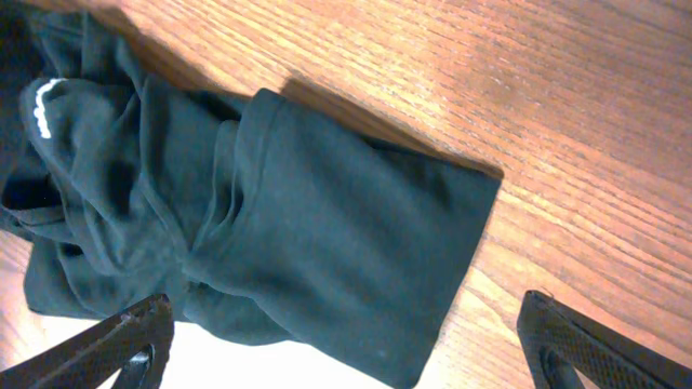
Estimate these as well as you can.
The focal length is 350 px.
What side-to-side motion aligns the claw with the garment at pixel 304,238? Answer: 27 mm left
Along the line the hand is pointing, how far ahead of the fingertips does the garment at pixel 304,238 lie? Answer: 134 mm
